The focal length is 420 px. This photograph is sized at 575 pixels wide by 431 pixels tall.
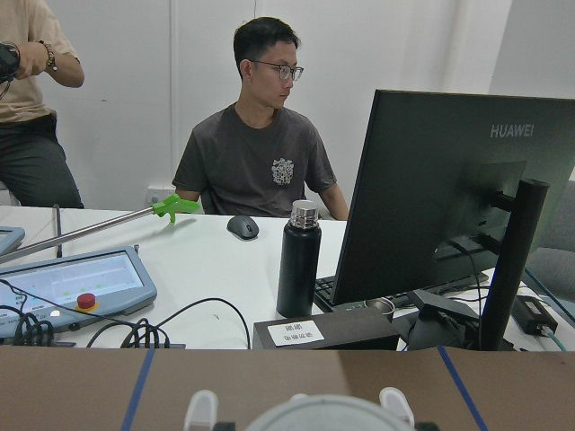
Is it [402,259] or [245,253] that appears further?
[245,253]

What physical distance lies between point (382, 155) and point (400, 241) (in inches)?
6.05

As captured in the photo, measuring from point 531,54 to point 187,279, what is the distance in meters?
1.61

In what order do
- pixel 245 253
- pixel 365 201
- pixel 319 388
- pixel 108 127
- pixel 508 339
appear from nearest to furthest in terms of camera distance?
pixel 319 388 → pixel 365 201 → pixel 508 339 → pixel 245 253 → pixel 108 127

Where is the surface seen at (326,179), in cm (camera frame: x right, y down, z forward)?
(14.0, -12.9, 152.7)

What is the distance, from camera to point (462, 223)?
66.2 centimetres

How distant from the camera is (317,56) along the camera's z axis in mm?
2250

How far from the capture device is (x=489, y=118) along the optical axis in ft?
1.94

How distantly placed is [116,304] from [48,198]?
789mm

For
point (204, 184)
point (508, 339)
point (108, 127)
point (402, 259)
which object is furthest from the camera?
point (108, 127)

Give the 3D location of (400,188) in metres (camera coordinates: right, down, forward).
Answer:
(0.152, -0.036, 0.566)

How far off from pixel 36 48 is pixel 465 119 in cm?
127.0

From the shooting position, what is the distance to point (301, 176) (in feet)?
4.91

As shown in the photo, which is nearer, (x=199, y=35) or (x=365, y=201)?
(x=365, y=201)

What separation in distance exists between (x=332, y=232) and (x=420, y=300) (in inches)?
17.23

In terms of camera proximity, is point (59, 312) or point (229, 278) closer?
point (59, 312)

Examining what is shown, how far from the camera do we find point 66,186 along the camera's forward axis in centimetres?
139.4

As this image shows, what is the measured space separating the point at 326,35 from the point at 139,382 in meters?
2.11

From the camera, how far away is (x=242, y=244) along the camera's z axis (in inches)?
41.78

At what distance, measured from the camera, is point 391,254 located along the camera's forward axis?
2.041 ft

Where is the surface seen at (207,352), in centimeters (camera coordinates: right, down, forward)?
(-10.6, 18.3, 54.8)

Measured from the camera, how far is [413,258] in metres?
0.65

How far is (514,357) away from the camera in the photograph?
0.59m
